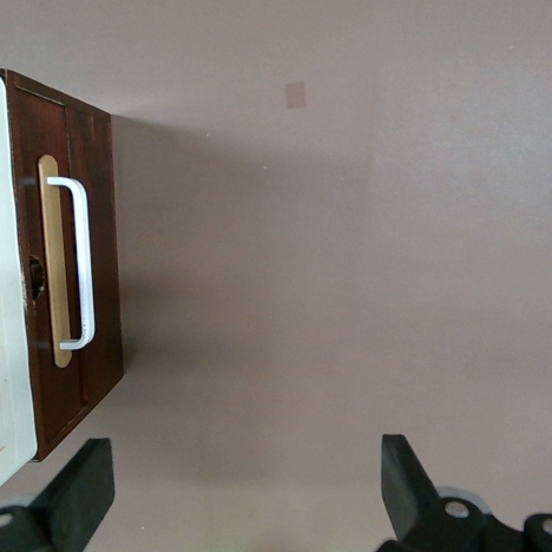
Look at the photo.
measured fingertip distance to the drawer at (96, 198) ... 43.7 cm
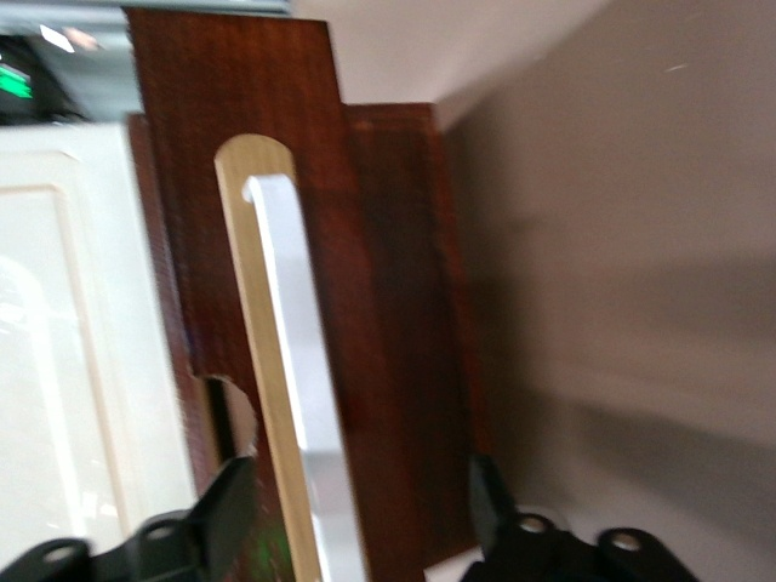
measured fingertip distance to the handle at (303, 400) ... 2.7 cm
